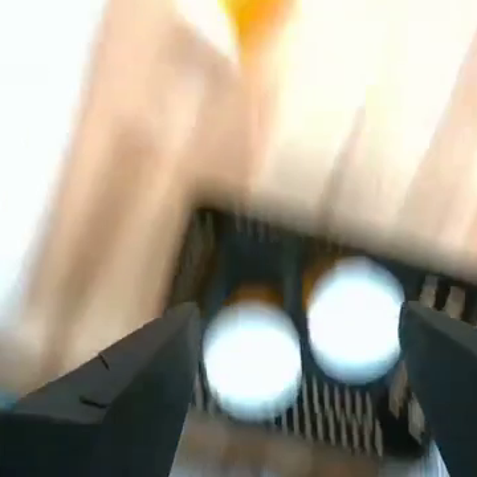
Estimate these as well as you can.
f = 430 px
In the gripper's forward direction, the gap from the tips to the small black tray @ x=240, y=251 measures 14 cm.
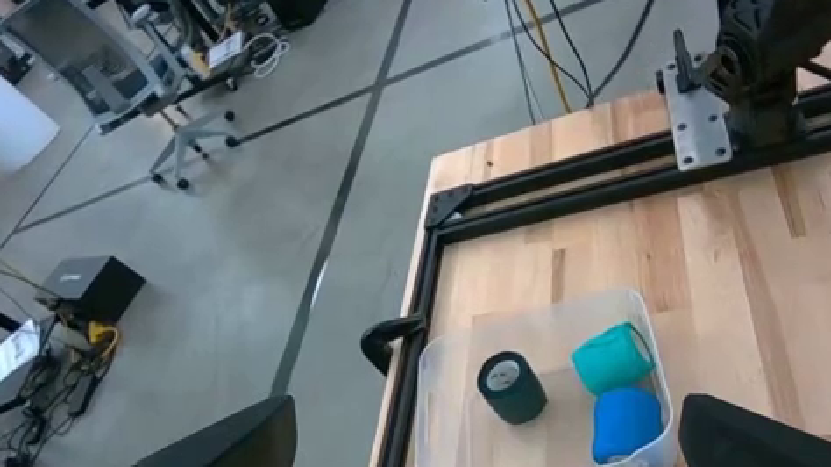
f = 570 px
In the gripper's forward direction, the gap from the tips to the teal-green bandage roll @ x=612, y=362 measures 32 cm.
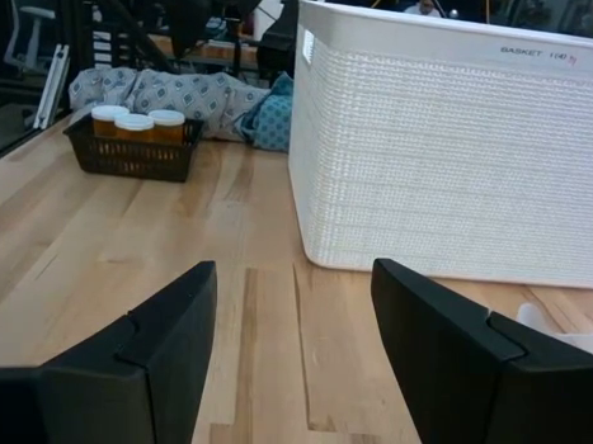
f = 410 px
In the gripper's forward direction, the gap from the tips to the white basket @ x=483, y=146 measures 22 cm.
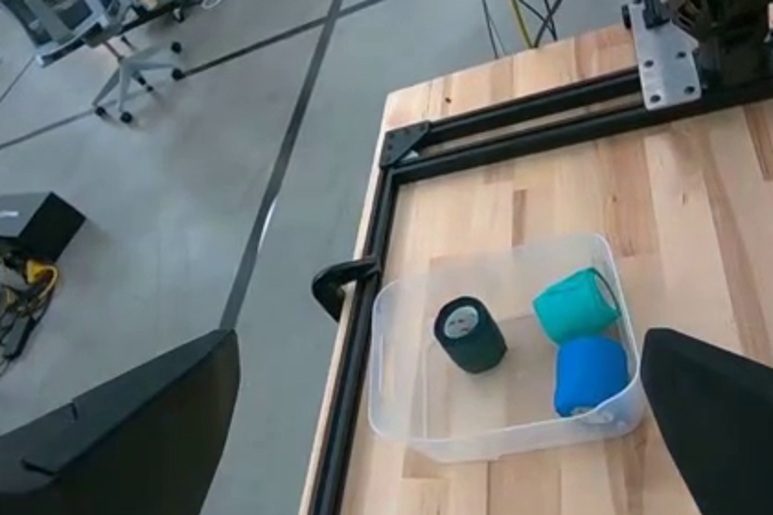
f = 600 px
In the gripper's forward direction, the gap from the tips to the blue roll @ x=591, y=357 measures 28 cm.
